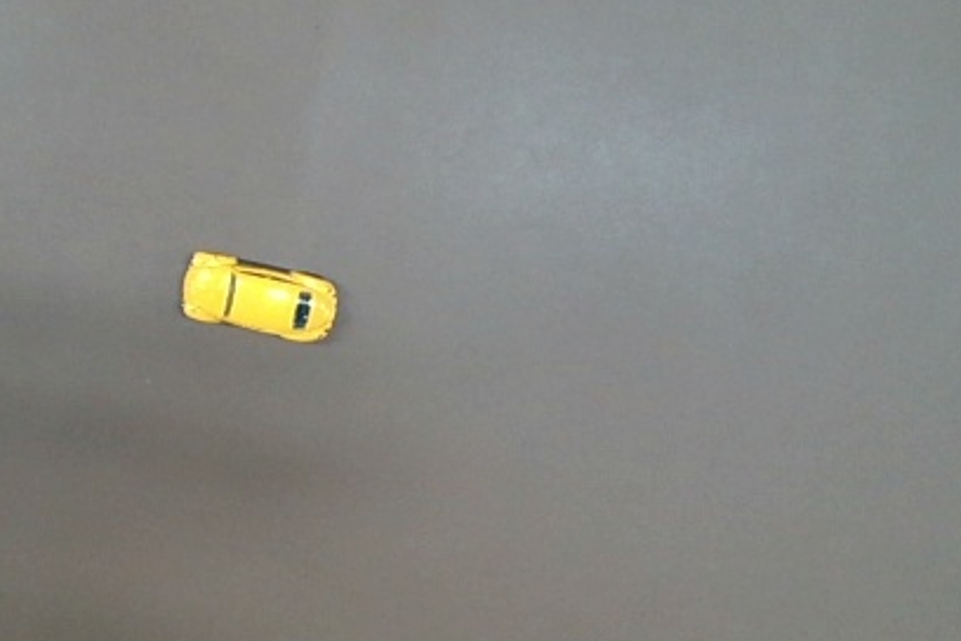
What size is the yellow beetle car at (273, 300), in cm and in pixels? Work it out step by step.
True size ≈ 10.2 cm
Edge pixels: (185, 282), (335, 313)
Size in pixels = sqrt((335 - 185)^2 + (313 - 282)^2) = 153 px
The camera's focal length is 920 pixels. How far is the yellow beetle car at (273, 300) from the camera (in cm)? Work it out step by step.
Depth = focal length * true size / size in pixels = 920 * 10.2 / 153 = 61.3 cm
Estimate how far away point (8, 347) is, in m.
0.66
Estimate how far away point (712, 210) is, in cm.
61.1
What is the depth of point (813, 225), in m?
0.61
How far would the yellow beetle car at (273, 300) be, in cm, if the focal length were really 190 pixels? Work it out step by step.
Depth = focal length * true size / size in pixels = 190 * 10.2 / 153 = 12.7 cm
